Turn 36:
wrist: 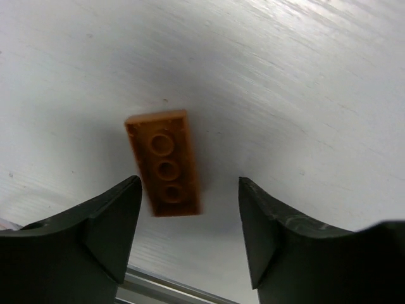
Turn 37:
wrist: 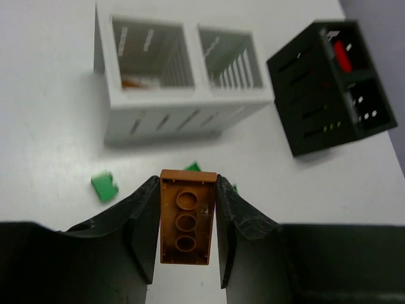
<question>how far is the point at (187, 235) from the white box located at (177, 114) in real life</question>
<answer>The segment joining the white box located at (177, 114) and the point at (187, 235) has a length of 6.1 inches.</answer>
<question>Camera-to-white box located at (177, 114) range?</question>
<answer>The camera sees the white box located at (177, 114) at a depth of 10.7 inches.</answer>
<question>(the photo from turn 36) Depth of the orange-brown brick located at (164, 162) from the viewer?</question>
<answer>The orange-brown brick located at (164, 162) has a depth from the camera of 5.3 inches.</answer>
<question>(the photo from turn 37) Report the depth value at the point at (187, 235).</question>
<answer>The image puts the point at (187, 235) at a depth of 5.8 inches.</answer>
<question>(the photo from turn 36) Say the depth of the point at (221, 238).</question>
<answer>From the lens, the point at (221, 238) is about 7.0 inches away.</answer>
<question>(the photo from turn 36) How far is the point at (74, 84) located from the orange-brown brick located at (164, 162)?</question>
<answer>The 3D distance between the point at (74, 84) and the orange-brown brick located at (164, 162) comes to 2.5 inches.</answer>
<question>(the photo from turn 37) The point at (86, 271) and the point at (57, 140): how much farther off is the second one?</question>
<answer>The difference in camera distance, the point at (57, 140) minus the point at (86, 271), is 10.1 inches.</answer>
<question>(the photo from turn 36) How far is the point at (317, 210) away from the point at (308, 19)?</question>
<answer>As the crow flies, the point at (317, 210) to the point at (308, 19) is 4.4 inches.</answer>
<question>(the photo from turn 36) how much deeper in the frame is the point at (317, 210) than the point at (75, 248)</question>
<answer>Along the optical axis, the point at (317, 210) lies beyond the point at (75, 248) by 3.4 inches.</answer>
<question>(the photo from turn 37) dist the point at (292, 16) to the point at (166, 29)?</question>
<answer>The distance separating the point at (292, 16) and the point at (166, 29) is roughly 16.1 inches.</answer>
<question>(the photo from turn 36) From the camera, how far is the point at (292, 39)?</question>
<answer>From where the picture was taken, the point at (292, 39) is about 4.5 inches away.</answer>
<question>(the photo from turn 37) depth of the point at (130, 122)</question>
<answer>Seen from the camera, the point at (130, 122) lies at a depth of 10.6 inches.</answer>
